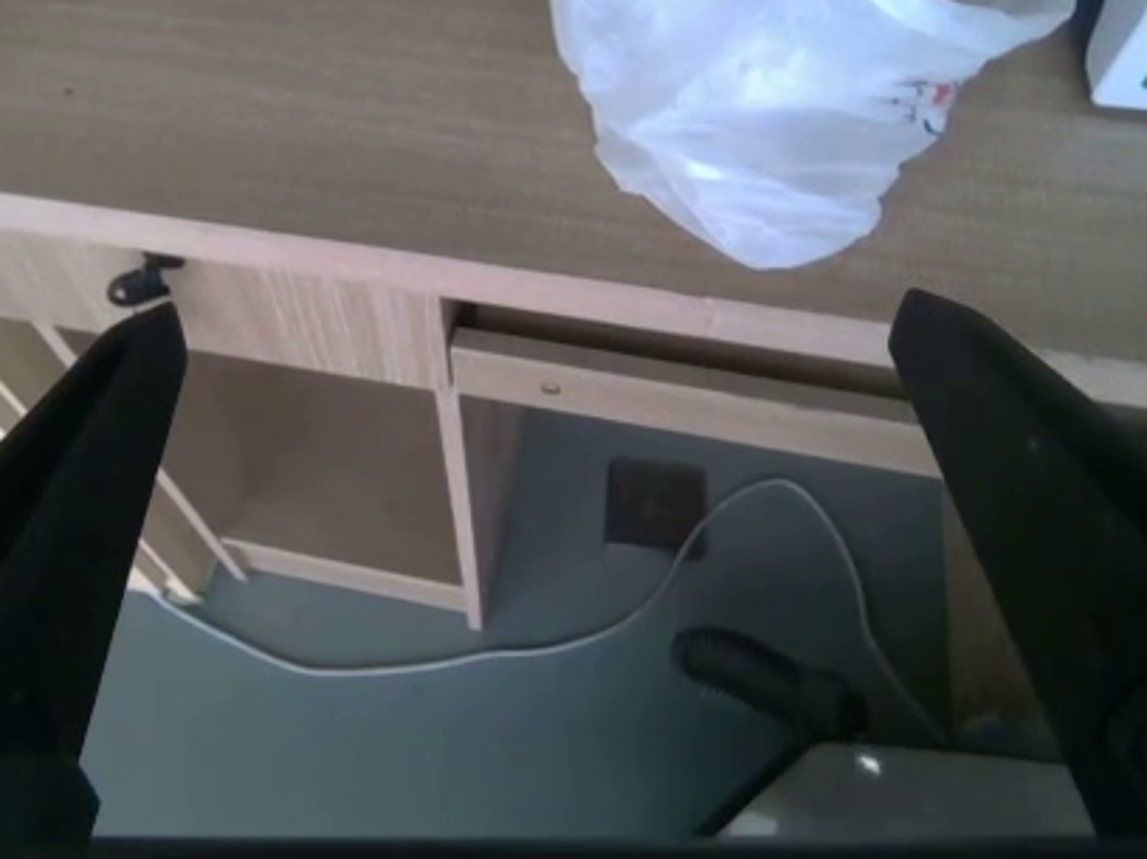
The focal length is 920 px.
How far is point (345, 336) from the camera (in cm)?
51.1
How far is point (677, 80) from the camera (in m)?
0.35
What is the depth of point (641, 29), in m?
0.36
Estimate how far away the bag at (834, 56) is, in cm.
35.2
